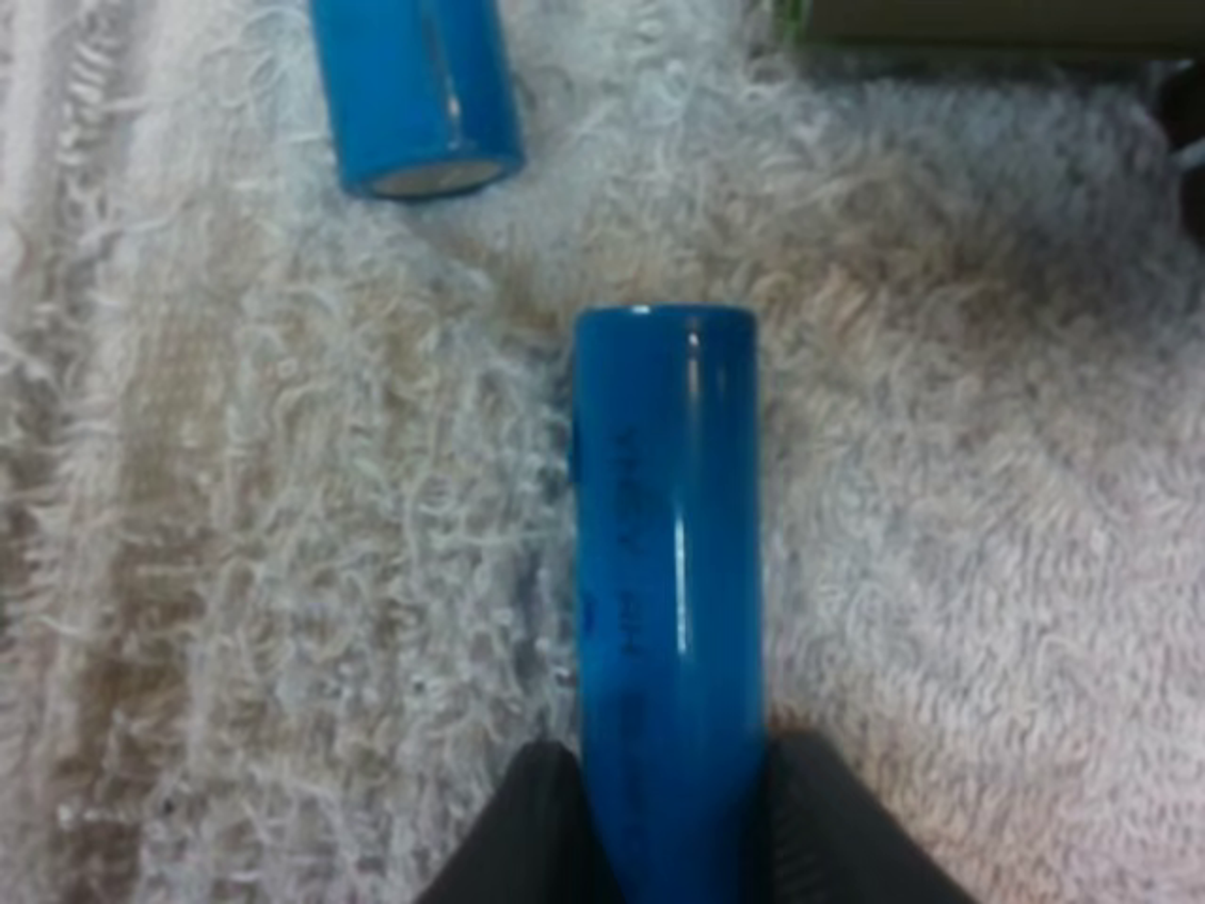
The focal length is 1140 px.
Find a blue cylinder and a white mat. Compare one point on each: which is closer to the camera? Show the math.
Blue cylinder: pixel (669, 605), depth ≈ 9.0 cm
White mat: pixel (980, 564), depth ≈ 12.1 cm
Depths: 9.0 < 12.1
Closer: blue cylinder
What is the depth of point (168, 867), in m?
0.12
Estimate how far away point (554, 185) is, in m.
0.12
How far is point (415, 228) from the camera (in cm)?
11.9
